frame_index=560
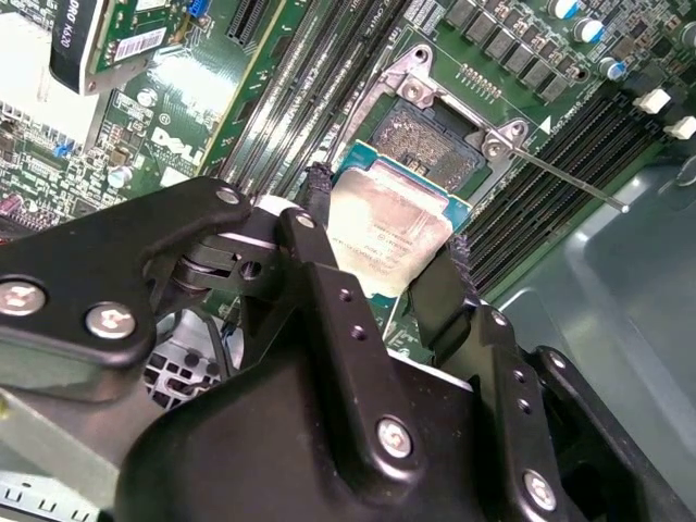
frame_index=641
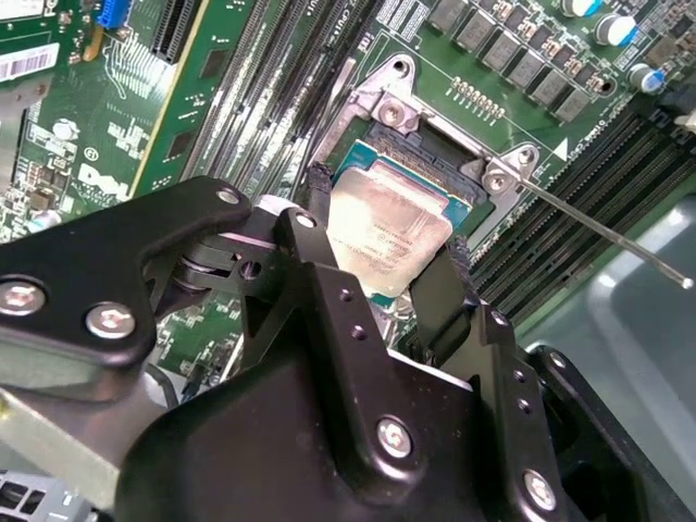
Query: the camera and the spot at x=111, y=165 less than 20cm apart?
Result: yes
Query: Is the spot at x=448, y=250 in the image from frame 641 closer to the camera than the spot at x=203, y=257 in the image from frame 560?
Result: no
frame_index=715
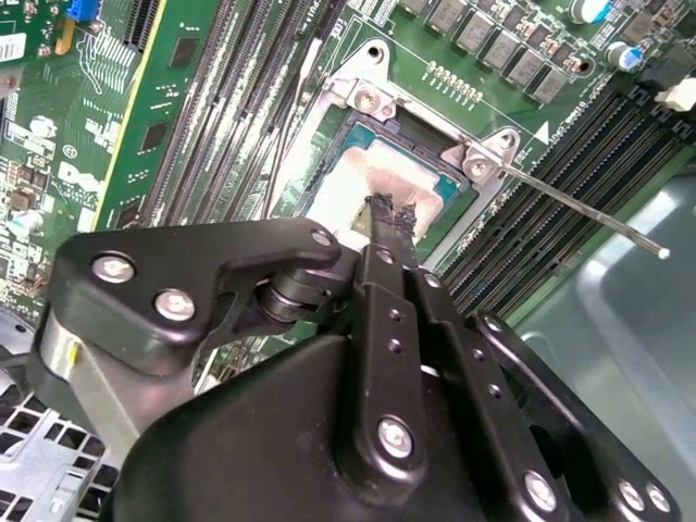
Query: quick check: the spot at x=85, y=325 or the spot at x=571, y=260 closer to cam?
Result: the spot at x=85, y=325
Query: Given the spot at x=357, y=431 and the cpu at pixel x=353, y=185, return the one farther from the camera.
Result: the cpu at pixel x=353, y=185
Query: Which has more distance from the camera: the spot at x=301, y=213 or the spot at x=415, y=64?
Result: the spot at x=301, y=213
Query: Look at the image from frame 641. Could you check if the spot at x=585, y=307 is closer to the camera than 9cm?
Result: no
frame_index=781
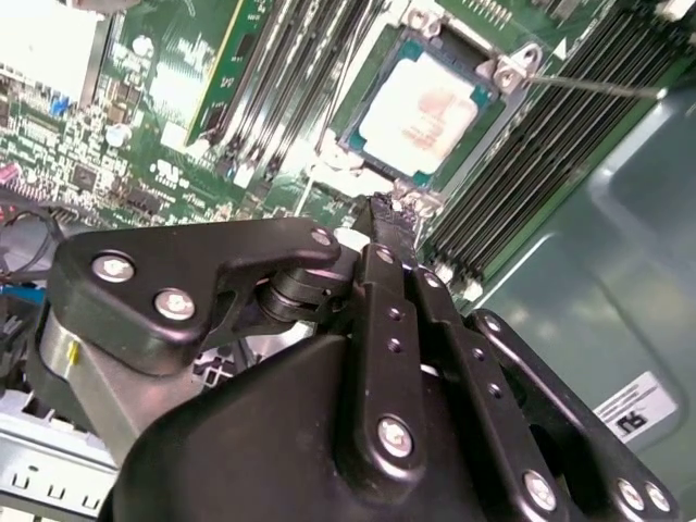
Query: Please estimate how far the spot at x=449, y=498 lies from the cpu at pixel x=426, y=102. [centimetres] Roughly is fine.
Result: 16cm
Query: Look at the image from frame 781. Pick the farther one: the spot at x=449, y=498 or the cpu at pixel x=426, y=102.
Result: the cpu at pixel x=426, y=102
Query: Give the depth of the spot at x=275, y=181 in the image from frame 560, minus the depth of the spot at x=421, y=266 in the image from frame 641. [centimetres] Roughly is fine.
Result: 6cm
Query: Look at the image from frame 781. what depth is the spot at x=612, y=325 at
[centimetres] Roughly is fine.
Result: 17cm
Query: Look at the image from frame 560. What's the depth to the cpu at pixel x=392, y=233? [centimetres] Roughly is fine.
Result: 14cm
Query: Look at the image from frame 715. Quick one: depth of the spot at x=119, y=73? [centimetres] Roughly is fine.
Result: 15cm
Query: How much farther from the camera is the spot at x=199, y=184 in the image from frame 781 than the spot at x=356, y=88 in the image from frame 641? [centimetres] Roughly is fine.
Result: 8cm
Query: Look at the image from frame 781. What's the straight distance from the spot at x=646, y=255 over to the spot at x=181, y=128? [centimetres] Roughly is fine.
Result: 21cm
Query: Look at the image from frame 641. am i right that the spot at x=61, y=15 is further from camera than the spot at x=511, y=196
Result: no
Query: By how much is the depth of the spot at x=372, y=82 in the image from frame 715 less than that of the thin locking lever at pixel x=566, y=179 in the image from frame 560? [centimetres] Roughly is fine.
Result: 6cm
